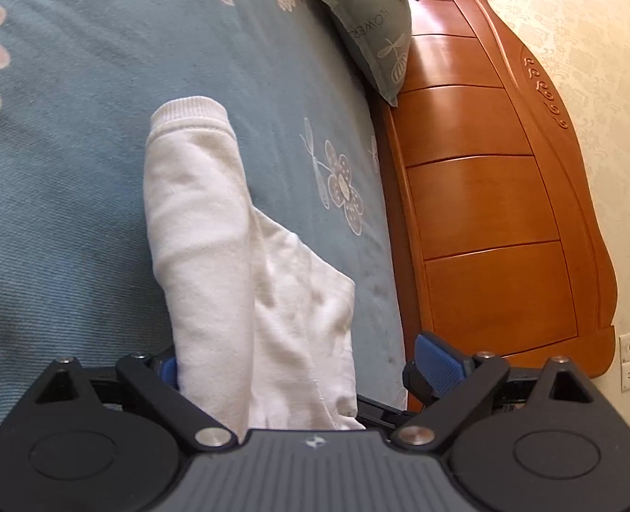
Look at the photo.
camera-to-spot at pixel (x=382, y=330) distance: 600 mm
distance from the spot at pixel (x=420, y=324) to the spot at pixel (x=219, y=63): 688 mm
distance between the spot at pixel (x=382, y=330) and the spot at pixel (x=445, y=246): 324 mm
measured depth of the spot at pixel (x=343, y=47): 793 mm
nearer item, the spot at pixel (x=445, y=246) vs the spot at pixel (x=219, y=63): the spot at pixel (x=219, y=63)
